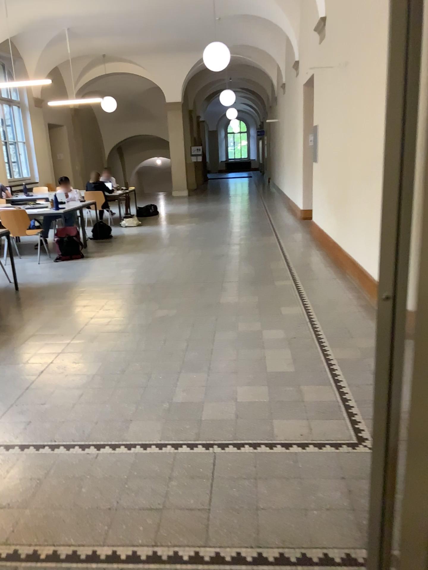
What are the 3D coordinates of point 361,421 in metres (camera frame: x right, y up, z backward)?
(0.81, -0.78, -2.60)

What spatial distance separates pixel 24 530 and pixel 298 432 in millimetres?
1387

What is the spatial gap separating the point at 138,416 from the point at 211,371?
705mm

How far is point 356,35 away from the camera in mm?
4727

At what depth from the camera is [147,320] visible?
4.36 meters

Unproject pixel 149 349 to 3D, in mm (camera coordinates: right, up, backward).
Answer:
(-500, -557, -3725)

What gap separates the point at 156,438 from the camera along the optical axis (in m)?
2.54

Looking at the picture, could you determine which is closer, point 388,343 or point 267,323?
point 388,343

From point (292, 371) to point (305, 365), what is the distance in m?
0.14

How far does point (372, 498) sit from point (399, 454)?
0.23 m

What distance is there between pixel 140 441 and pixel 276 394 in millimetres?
908

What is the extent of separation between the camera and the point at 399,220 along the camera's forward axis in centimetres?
109

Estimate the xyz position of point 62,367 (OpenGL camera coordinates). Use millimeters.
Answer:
(-1099, -648, -3463)

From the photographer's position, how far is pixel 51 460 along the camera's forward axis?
7.84 feet

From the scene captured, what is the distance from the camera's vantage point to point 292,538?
72.6 inches

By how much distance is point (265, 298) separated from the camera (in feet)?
15.8

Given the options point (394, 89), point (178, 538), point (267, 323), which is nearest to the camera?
point (394, 89)

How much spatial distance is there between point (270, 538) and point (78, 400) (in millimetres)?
1573

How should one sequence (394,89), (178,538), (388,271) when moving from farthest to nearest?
(178,538) > (388,271) > (394,89)

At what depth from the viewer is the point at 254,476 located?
2207 mm

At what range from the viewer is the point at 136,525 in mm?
1942
